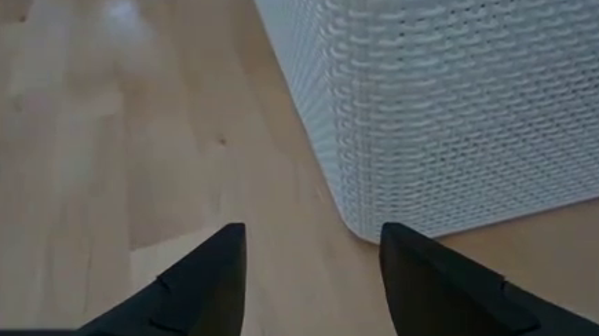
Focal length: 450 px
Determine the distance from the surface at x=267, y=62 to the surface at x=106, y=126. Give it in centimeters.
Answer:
Roughly 12.0cm.
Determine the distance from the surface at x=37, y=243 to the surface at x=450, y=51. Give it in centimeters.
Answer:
Roughly 21.4cm.
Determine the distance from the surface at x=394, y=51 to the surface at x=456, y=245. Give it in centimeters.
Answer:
Roughly 11.1cm.
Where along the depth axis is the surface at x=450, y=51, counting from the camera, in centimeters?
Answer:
Roughly 13.1cm.
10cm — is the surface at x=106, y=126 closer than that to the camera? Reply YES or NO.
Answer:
NO.
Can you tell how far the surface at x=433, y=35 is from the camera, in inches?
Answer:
Roughly 5.0in.
